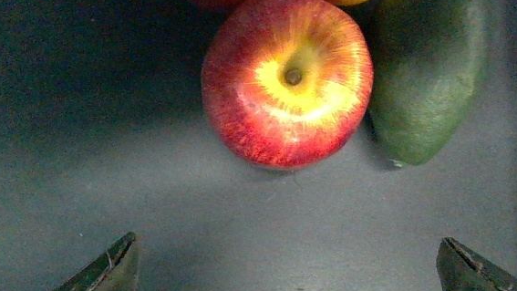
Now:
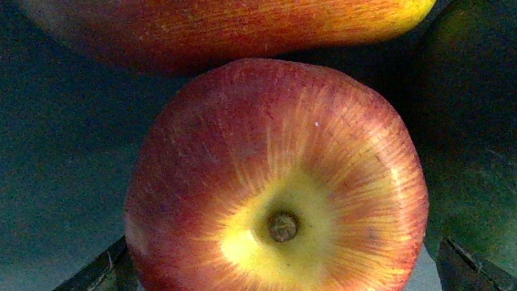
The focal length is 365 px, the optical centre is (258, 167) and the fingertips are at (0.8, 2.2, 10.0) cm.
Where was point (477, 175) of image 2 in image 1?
[403, 70]
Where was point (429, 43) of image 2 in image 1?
[380, 8]
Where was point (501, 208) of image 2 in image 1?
[415, 88]
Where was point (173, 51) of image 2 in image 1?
out of view
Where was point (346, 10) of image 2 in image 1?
out of view
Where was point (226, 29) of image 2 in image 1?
out of view
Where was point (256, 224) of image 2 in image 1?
[279, 73]
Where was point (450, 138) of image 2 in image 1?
[391, 53]
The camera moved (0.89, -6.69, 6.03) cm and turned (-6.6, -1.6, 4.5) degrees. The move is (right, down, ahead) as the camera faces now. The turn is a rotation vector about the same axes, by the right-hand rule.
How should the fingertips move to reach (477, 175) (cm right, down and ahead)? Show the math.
Same point in image 1: (403, 70)
Lens distortion: small
Corrected for the turn = (403, 70) rotated by (6.6, 1.6, -4.5) degrees = (411, 10)
Disparity in y = 10 - 175 = -165 px
Pixels from centre = 10 - 167 = -157 px
Depth = (focal length × move down - pixels from centre × move ahead) / disparity = (365 × (-6.69) - (-157) × 6.03) / (-165) = (-2441.85 - (-946.71)) / (-165) = -1495.14 / (-165) = 9.1 cm
Right of the camera = (x - centre x) × depth / focal length = (477 - 258) × 9.1 / 365 = 5.5 cm
Down from the camera = (y - centre y) × depth / focal length = (175 - 167) × 9.1 / 365 = 0.2 cm
Offset = (right, down, depth) - fingertips = (5.5, 0.2, 9.1) - (0.8, 2.2, 10.0) = (4.7, -2.0, -0.9) cm
Between the fingers? no
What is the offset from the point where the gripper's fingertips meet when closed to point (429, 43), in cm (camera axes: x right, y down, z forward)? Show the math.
Same point in image 1: (380, 8)
Lens distortion: small
Corrected for the turn = (380, 8) rotated by (6.6, 1.6, -4.5) degrees = (384, -57)
Disparity in y = -57 - 43 = -100 px
Pixels from centre = -57 - 167 = -224 px
Depth = (focal length × move down - pixels from centre × move ahead) / disparity = (365 × (-6.69) - (-224) × 6.03) / (-100) = (-2441.85 - (-1350.72)) / (-100) = -1091.13 / (-100) = 10.9 cm
Right of the camera = (x - centre x) × depth / focal length = (429 - 258) × 10.9 / 365 = 5.1 cm
Down from the camera = (y - centre y) × depth / focal length = (43 - 167) × 10.9 / 365 = -3.7 cm
Offset = (right, down, depth) - fingertips = (5.1, -3.7, 10.9) - (0.8, 2.2, 10.0) = (4.3, -5.9, 0.9) cm
Between the fingers? no
